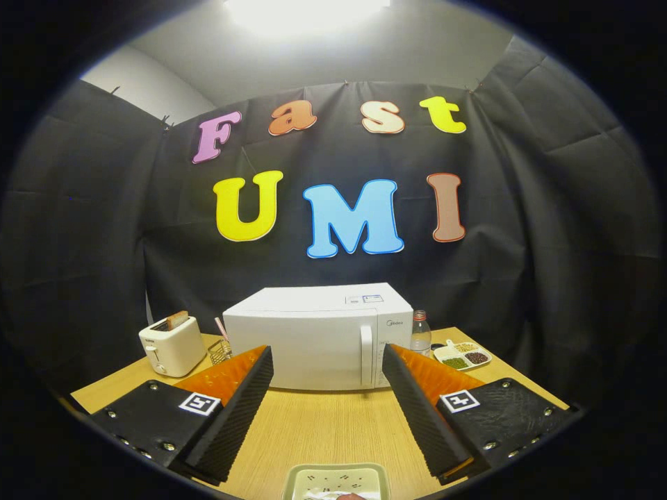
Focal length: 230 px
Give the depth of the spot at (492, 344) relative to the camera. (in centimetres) About 67.0 cm from the camera.
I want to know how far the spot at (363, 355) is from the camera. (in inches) Approximately 15.4 in.
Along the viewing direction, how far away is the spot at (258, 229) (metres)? It's 0.840 m away.
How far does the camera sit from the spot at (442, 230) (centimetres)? 74.9 cm, roughly.
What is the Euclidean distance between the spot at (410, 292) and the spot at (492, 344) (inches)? My estimate is 18.0 in.
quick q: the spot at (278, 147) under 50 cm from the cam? no
